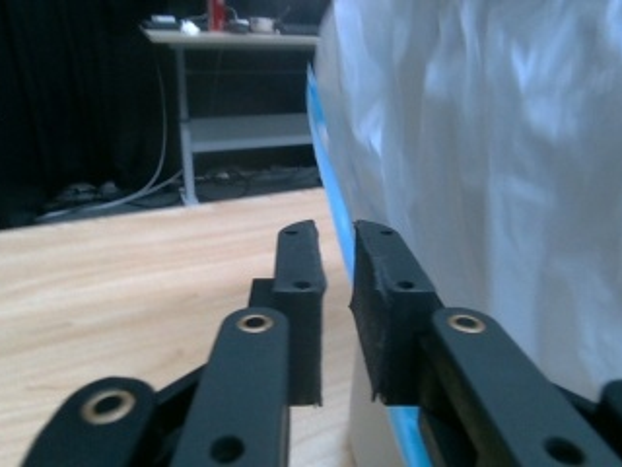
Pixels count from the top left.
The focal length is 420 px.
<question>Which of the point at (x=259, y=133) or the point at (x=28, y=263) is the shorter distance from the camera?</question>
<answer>the point at (x=28, y=263)</answer>
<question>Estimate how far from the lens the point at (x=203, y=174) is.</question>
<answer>~2.12 m</answer>
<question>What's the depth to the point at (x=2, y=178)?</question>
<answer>~1.29 m</answer>
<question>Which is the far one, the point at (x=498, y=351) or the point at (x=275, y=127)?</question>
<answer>the point at (x=275, y=127)</answer>
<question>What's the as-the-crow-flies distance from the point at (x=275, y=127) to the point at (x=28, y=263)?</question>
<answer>~1.63 m</answer>
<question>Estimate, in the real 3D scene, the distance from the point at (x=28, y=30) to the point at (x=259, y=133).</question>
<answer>~0.98 m</answer>
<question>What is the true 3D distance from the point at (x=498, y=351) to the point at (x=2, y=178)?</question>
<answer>~1.59 m</answer>
